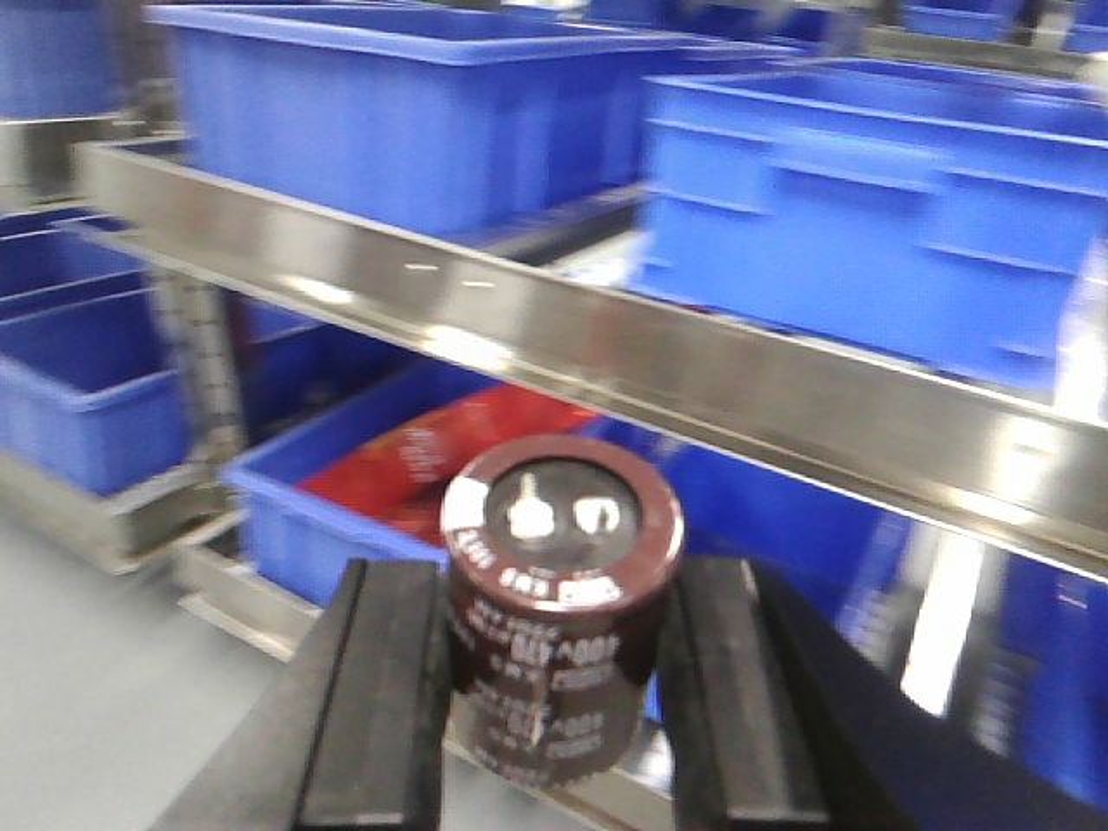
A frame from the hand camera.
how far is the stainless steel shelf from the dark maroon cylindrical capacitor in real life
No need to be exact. Roughly 23 inches in a straight line.
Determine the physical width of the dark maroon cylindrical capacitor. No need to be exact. The dark maroon cylindrical capacitor: about 1 inch.
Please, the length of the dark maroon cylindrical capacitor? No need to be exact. 2 inches or so.
